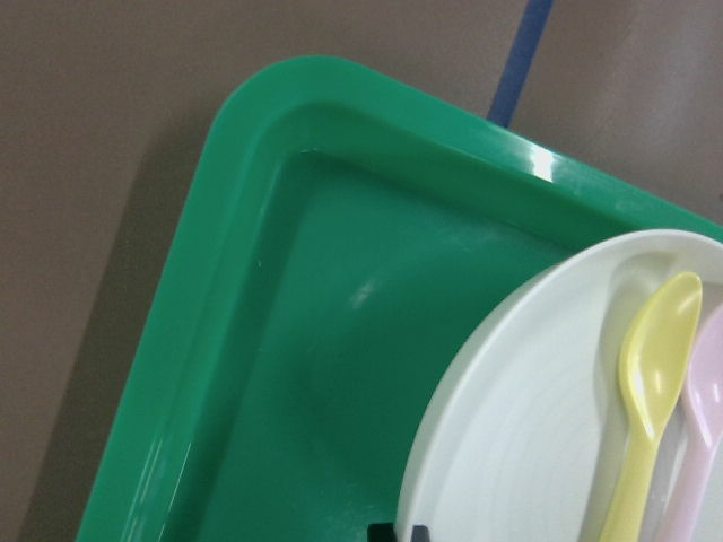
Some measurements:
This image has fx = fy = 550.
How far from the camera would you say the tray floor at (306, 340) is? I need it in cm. 20.2 cm
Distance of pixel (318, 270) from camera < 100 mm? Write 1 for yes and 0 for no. 0
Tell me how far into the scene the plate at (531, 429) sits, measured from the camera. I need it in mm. 190 mm
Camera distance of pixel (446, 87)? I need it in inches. 9.0 in
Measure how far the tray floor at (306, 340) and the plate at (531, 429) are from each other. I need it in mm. 85 mm
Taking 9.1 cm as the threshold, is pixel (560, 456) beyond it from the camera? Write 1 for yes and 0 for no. 1
